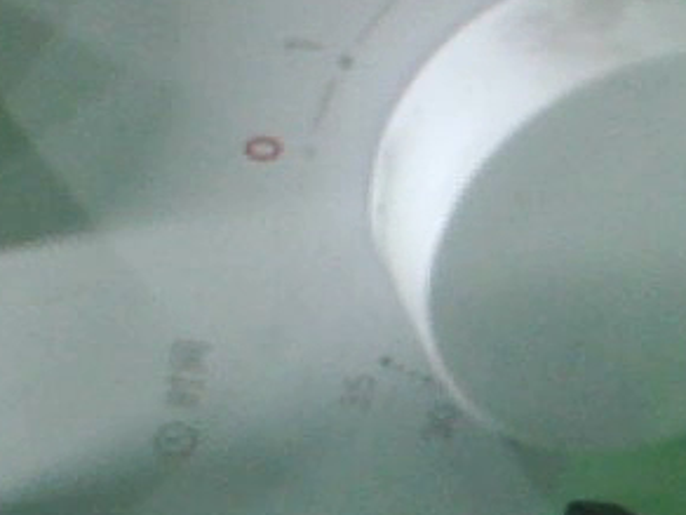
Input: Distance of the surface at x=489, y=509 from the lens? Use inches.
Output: 4.9 in
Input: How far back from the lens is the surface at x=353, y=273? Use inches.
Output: 4.3 in
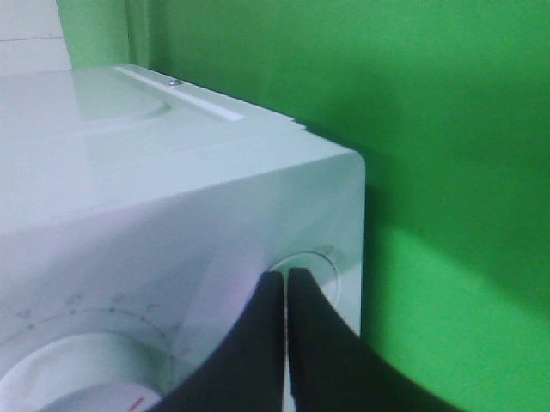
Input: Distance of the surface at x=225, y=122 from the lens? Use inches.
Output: 6.4 in
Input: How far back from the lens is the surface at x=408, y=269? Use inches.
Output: 5.8 in
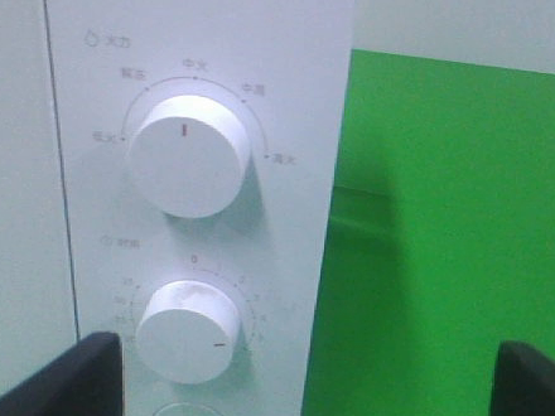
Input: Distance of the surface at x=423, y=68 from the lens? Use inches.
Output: 35.7 in
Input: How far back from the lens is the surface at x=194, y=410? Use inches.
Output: 10.7 in
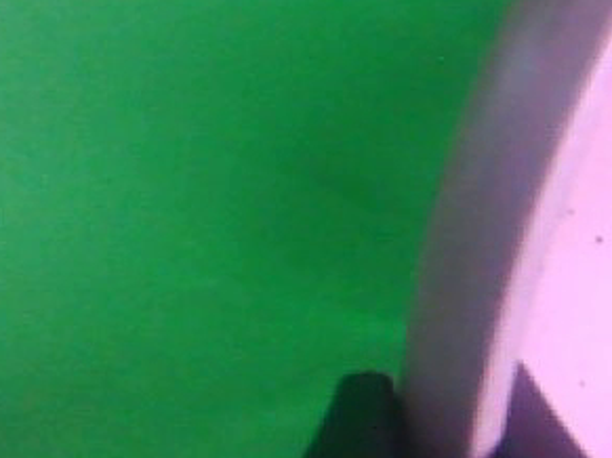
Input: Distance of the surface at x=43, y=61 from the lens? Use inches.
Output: 8.3 in
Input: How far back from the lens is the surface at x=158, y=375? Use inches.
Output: 9.8 in
